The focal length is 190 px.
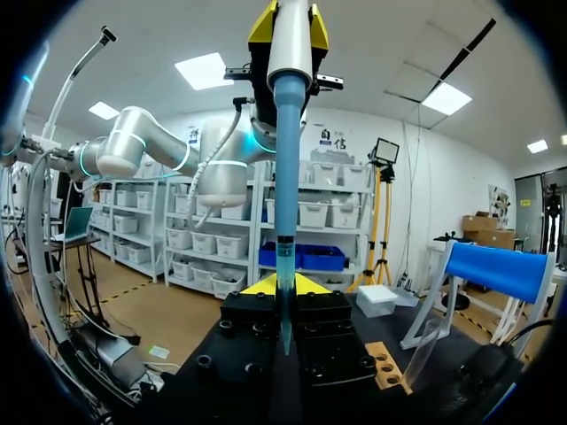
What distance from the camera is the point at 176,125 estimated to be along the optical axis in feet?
8.57

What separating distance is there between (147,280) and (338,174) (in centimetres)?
278.4

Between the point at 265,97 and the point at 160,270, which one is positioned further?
the point at 160,270

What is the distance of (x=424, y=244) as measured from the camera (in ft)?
7.23

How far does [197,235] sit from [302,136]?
6.034 feet

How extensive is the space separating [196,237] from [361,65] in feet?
8.61

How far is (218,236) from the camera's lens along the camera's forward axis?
188.4 centimetres

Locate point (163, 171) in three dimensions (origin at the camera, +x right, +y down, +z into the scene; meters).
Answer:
(-1.637, -0.465, 2.052)

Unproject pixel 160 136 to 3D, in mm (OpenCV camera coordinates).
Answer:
(-356, -196, 412)

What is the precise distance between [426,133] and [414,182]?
0.99 meters

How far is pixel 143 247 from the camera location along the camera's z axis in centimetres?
222.6

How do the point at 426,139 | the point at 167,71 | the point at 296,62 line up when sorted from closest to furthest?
the point at 296,62, the point at 167,71, the point at 426,139

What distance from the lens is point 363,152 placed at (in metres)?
2.35

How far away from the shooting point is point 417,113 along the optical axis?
6.607 feet

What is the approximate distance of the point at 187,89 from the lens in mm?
1976

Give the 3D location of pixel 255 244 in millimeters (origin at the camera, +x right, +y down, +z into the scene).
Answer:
(-320, 387, 1846)

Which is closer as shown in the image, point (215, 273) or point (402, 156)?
point (215, 273)

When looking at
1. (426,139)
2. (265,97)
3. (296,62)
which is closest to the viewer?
(296,62)

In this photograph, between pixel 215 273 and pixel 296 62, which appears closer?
pixel 296 62

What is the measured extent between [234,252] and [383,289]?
1605mm

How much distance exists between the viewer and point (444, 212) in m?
2.21

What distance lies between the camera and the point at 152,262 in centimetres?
190.1

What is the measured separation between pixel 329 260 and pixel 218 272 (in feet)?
3.97
